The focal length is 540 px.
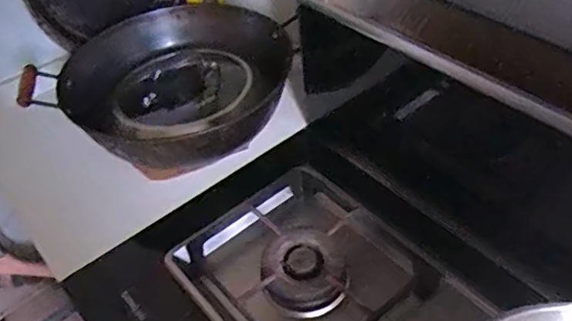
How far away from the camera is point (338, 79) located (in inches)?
38.71

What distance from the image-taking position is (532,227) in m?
0.897

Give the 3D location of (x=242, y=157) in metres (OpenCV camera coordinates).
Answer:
(-0.077, -0.005, 0.962)

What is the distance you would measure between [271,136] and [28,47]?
519 mm

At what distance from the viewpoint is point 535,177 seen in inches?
35.59

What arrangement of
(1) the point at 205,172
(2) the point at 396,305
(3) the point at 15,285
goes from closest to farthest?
(2) the point at 396,305 → (1) the point at 205,172 → (3) the point at 15,285

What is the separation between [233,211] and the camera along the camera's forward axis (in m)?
0.864

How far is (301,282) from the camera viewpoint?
75.3 centimetres

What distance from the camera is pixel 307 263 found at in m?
0.772

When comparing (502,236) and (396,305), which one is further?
(502,236)

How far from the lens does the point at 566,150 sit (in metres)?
0.878

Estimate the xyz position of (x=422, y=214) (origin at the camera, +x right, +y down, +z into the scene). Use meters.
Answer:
(0.241, 0.095, 0.957)

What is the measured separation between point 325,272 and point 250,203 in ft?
0.578

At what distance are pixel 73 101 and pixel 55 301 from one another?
85.6 centimetres

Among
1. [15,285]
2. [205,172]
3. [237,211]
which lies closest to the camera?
[237,211]

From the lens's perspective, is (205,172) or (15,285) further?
(15,285)

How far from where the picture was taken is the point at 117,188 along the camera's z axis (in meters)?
1.588

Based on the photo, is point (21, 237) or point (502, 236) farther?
point (21, 237)

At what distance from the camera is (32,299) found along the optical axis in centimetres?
160.5

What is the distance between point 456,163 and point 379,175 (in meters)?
0.138

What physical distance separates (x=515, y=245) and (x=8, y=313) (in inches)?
54.84

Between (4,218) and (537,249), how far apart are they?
4.664 ft

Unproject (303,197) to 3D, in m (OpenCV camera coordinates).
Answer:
(0.030, 0.063, 0.939)
